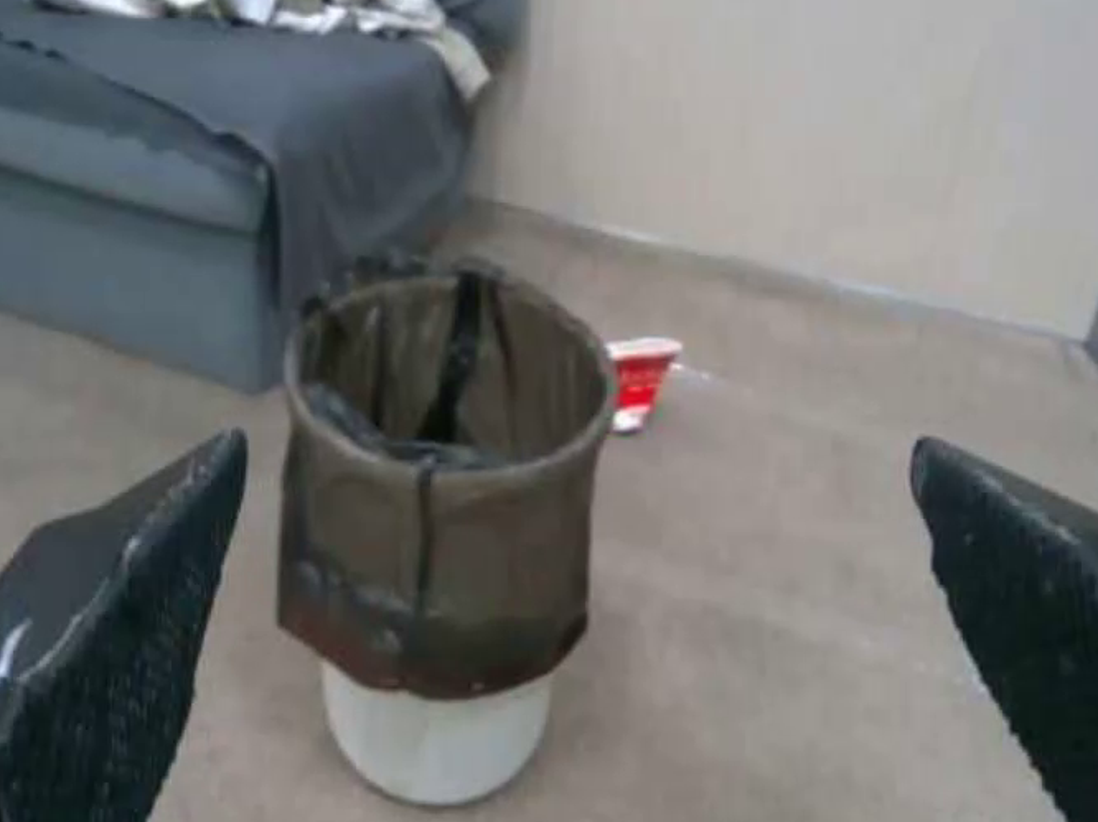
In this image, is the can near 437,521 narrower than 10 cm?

No

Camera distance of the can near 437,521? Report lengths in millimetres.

About 492 mm from the camera.

